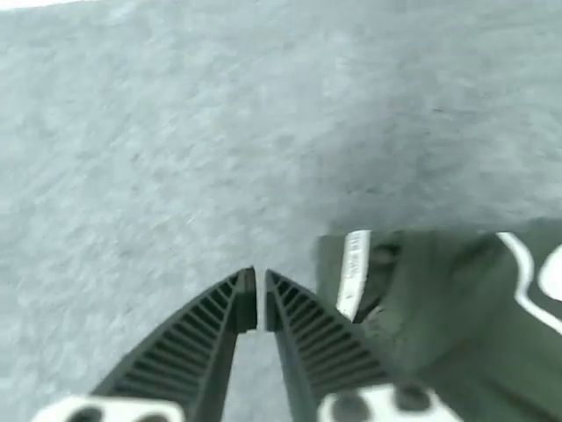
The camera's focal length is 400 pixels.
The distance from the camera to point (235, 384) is 0.236 m.
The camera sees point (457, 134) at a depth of 0.253 m.
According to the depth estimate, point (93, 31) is 0.294 m from the camera.
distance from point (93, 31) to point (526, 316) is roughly 0.343 m
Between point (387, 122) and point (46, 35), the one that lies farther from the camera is point (46, 35).
